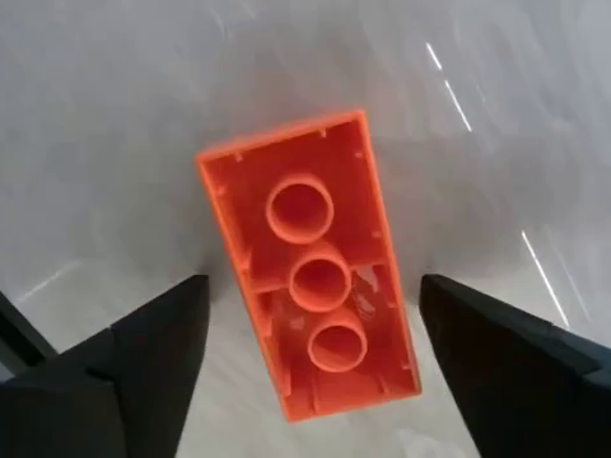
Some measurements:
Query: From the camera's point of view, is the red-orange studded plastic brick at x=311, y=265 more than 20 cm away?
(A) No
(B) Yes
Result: A
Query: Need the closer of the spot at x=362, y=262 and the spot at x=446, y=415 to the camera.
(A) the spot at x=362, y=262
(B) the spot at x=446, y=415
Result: A
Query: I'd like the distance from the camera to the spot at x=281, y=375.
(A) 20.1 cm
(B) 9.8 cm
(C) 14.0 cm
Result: B
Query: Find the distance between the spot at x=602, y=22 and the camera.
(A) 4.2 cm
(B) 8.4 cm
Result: B
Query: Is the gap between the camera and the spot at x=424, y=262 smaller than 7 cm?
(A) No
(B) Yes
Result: A
